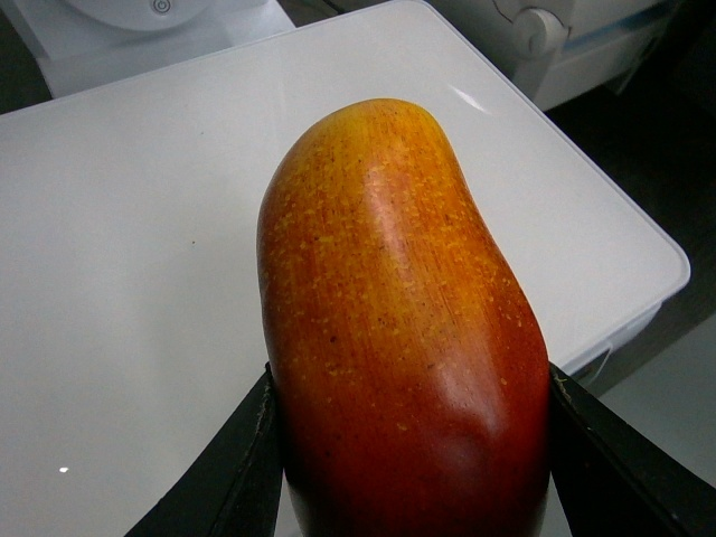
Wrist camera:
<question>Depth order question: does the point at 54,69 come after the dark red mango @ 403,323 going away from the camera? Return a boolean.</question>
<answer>True</answer>
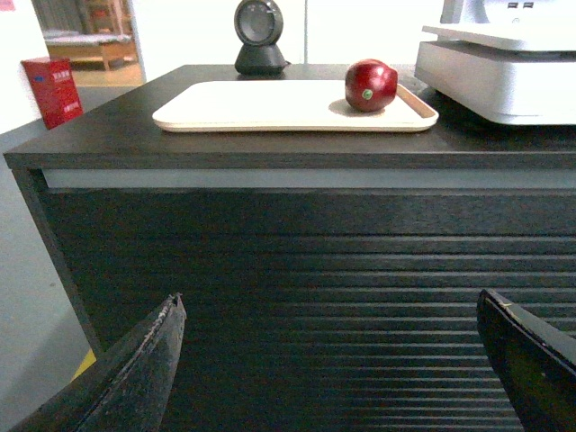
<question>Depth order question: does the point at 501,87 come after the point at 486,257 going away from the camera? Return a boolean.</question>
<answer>False</answer>
